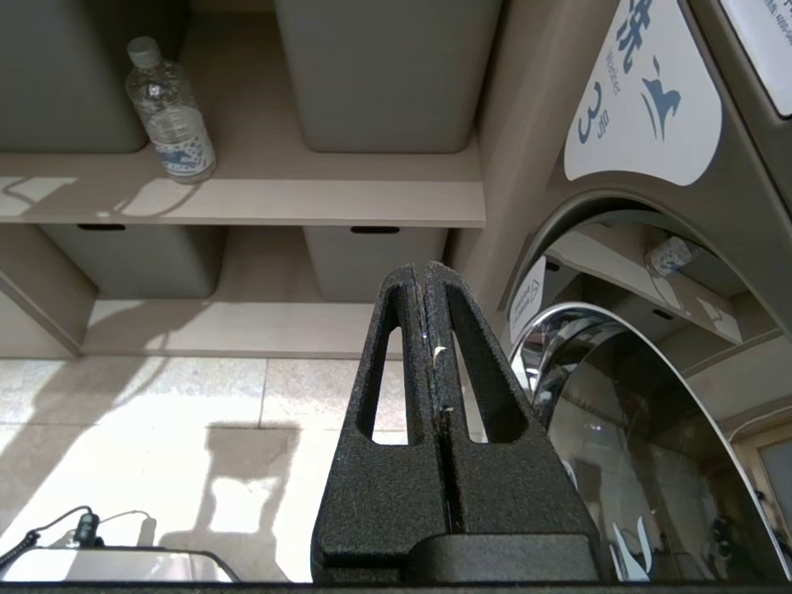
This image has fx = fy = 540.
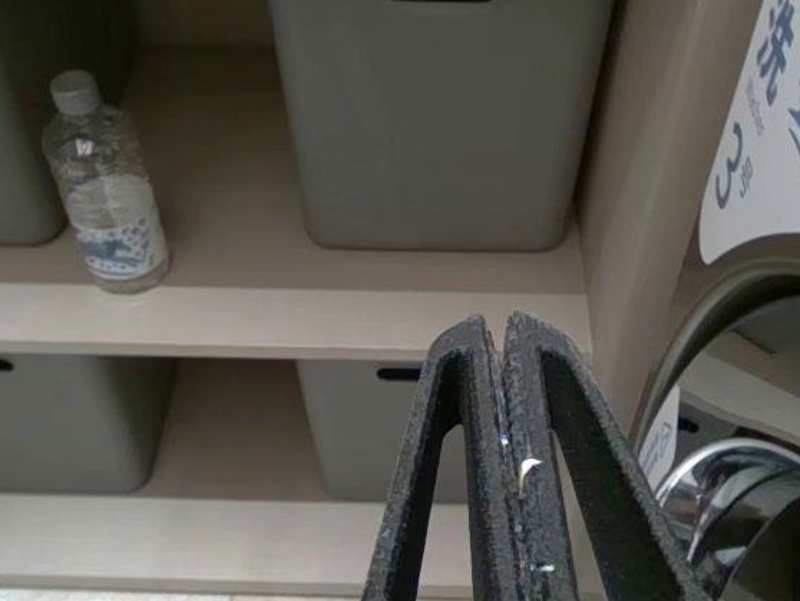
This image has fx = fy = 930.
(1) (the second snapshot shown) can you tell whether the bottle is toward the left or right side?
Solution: Left
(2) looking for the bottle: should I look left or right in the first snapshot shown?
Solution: Left
